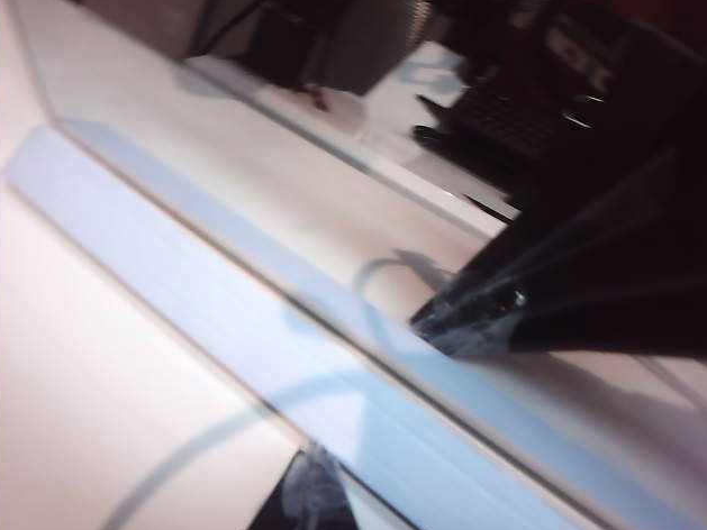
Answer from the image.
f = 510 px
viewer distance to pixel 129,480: 107 mm
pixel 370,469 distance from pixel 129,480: 51 mm
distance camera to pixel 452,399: 101 mm
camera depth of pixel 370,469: 97 mm
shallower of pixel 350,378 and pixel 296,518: Pixel 296,518
